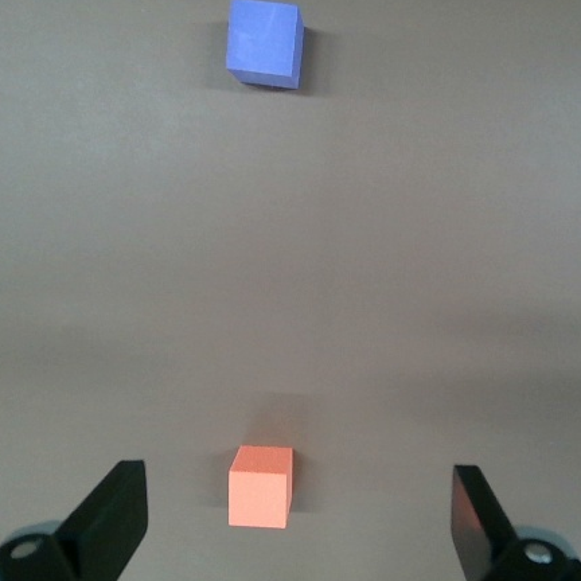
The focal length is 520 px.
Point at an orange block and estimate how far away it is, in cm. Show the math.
Position in the image: (261, 484)
Opposite edges: (258, 526), (262, 445)
Span in pixels = √((262 − 258)² + (526 − 445)²) = 81 px
Physical span ≈ 8.2 cm
Depth = focal length × physical span / span in pixels = 520 × 8.2 / 81 = 52.6 cm
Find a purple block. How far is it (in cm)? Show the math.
Position in the image: (264, 43)
Opposite edges: (261, 85), (268, 1)
Span in pixels = √((268 − 261)² + (85 − 1)²) = 84 px
Physical span ≈ 7.1 cm
Depth = focal length × physical span / span in pixels = 520 × 7.1 / 84 = 44.0 cm
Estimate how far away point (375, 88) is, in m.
0.516
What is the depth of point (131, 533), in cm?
13.8
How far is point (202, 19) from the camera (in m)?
0.507
